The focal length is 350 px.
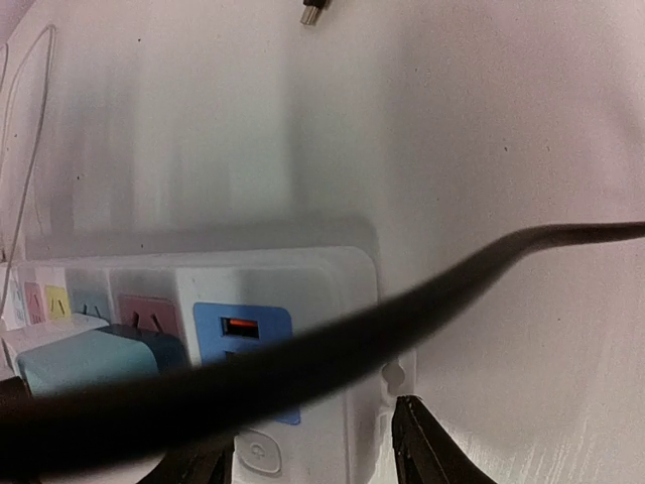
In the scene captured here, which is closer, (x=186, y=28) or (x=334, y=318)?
(x=334, y=318)

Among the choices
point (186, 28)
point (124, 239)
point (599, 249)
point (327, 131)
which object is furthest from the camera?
point (124, 239)

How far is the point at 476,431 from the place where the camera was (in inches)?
3.66

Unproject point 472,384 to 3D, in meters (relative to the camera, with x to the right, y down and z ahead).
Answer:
(0.049, 0.044, 0.094)

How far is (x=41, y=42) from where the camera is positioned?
0.220m

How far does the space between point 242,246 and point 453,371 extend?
0.277 ft

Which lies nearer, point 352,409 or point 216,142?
point 352,409

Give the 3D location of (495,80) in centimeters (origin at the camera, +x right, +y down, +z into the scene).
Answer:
(5.3, -4.8, 8.5)

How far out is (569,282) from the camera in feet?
0.262

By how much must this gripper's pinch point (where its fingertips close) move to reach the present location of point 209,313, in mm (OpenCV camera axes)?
(-29, -32, 1)

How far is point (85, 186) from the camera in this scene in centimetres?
17.4

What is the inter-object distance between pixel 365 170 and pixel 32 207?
27.3 centimetres

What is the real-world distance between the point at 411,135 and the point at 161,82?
0.118 metres

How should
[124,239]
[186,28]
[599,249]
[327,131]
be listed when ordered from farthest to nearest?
[124,239] → [186,28] → [327,131] → [599,249]

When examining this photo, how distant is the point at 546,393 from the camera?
0.273 feet

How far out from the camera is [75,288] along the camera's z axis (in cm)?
13.0

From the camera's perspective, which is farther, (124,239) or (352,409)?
(124,239)

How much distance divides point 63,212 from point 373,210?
0.204 metres

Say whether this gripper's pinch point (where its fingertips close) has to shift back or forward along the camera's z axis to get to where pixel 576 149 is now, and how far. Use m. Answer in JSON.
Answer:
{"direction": "back", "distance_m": 0.017}

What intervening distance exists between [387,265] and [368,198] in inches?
0.84

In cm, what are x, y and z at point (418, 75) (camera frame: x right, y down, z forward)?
(3.2, -5.1, 9.4)

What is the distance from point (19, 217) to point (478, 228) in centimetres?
34.9

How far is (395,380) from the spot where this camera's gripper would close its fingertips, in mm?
30

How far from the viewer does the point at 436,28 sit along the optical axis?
9.0cm

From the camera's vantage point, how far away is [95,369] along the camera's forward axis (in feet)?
0.260

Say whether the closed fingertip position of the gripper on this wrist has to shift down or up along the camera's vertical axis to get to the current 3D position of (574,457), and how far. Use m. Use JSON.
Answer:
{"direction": "down", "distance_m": 0.020}

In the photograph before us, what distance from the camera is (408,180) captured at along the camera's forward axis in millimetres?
99
